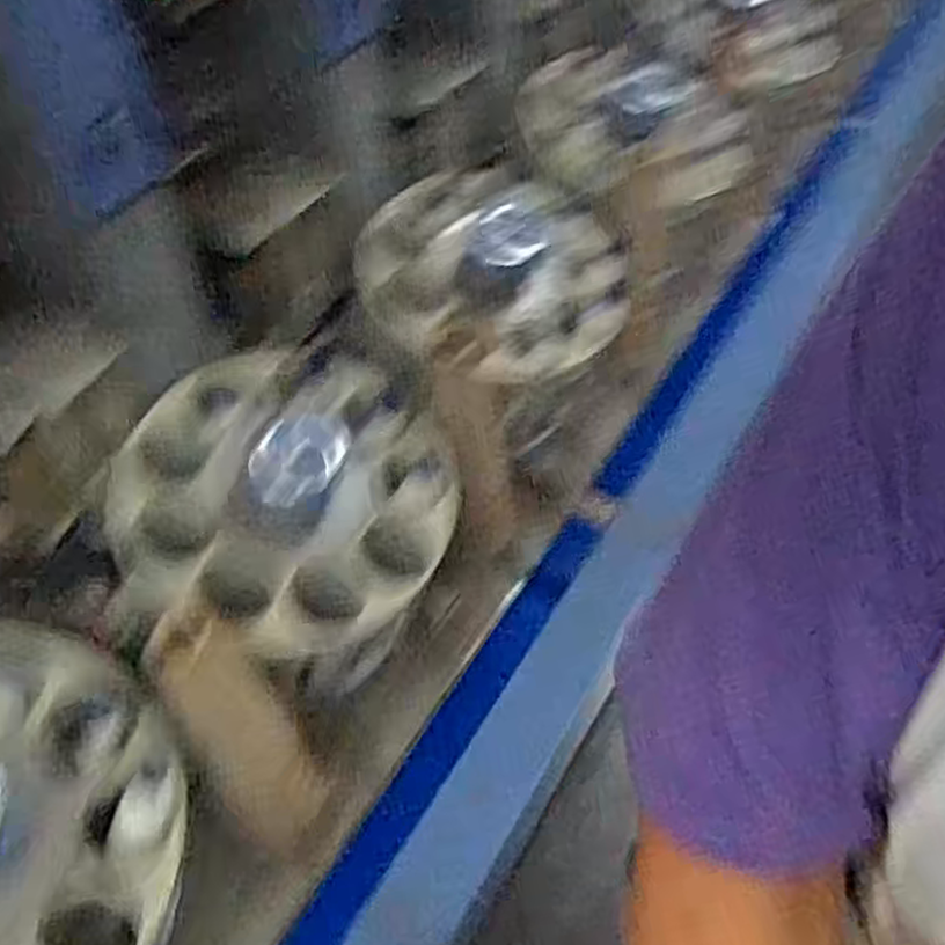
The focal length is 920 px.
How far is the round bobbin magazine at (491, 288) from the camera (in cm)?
91.2
